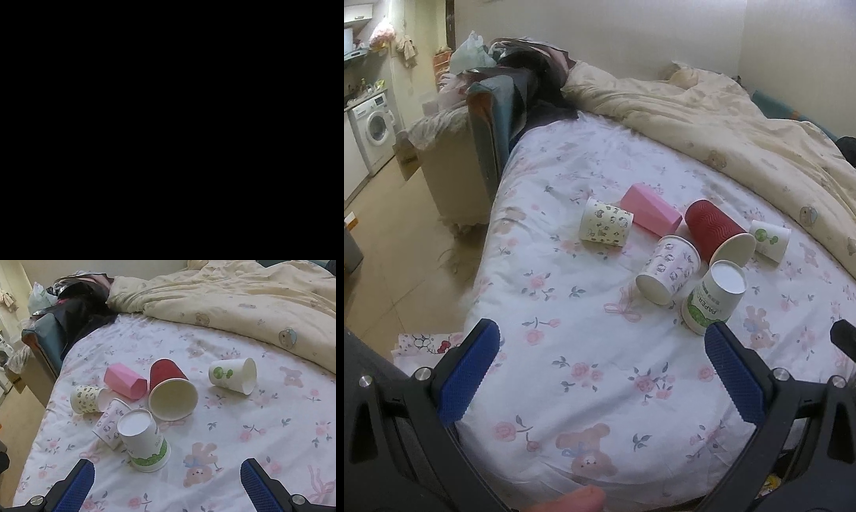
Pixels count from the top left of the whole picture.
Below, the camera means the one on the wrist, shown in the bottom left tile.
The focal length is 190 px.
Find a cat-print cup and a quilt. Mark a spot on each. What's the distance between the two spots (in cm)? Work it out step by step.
Cat-print cup: pixel (111, 422), depth ≈ 30.6 cm
Quilt: pixel (283, 305), depth ≈ 45.0 cm
Gap in the image plane ≈ 57.6 cm
Depth gap = 45.0 - 30.6 = 14.4 cm
Total distance = √(gap in the image plane² + depth gap²) = √(57.6² + 14.4²) = 59.4 cm
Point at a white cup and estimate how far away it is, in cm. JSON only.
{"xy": [232, 376], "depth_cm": 32.6}
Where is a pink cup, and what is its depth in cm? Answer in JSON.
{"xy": [125, 381], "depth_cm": 39.4}
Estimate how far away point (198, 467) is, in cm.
26.8
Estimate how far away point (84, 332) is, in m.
0.852
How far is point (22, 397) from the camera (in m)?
1.728
